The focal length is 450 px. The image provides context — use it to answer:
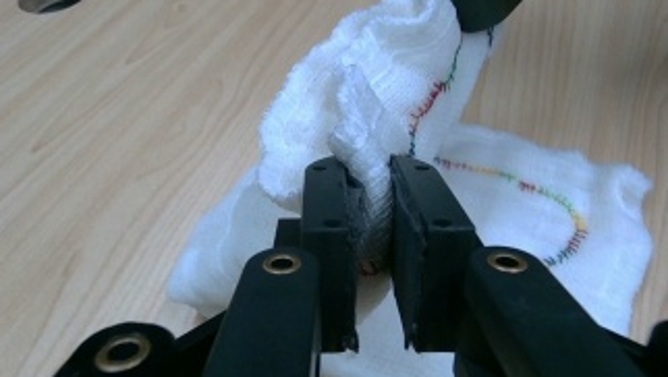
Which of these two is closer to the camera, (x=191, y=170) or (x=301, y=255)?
(x=301, y=255)

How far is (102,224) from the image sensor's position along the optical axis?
201 mm

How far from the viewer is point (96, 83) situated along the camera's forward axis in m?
0.262

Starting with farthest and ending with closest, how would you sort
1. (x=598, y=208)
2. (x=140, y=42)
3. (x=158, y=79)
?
1. (x=140, y=42)
2. (x=158, y=79)
3. (x=598, y=208)

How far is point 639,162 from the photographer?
0.212 meters

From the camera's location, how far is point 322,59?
0.109 m

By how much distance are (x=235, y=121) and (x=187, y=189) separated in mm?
48

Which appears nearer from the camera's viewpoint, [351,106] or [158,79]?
[351,106]

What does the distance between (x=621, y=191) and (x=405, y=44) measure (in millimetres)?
136

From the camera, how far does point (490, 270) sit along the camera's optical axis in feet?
0.236

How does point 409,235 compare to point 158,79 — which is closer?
point 409,235

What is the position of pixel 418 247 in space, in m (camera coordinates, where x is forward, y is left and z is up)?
(0.080, -0.015, -0.011)

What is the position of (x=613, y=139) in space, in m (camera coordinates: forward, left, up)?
(0.222, -0.138, 0.024)

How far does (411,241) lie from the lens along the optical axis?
0.277 ft

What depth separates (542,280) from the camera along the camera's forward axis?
69mm

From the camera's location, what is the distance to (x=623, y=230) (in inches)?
7.06

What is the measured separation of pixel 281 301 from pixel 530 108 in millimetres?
213

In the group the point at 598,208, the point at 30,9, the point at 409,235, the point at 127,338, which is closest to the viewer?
the point at 127,338

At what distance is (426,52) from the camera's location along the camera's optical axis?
0.380 ft

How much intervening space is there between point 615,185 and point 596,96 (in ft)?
0.233

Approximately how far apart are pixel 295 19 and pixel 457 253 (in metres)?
0.251

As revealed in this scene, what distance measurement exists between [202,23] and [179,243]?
6.54 inches

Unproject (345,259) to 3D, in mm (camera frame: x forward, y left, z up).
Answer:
(78, -2, -12)
